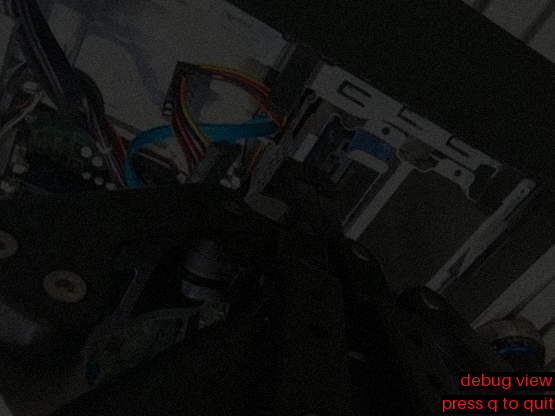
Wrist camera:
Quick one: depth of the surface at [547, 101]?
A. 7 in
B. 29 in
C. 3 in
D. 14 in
A. 7 in
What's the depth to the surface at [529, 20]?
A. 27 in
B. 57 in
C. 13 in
C. 13 in
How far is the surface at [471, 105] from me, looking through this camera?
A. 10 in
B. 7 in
B. 7 in
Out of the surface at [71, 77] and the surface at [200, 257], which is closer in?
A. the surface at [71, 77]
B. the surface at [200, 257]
B. the surface at [200, 257]
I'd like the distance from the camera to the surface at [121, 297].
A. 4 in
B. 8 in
A. 4 in
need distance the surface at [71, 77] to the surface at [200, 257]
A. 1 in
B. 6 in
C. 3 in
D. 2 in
B. 6 in
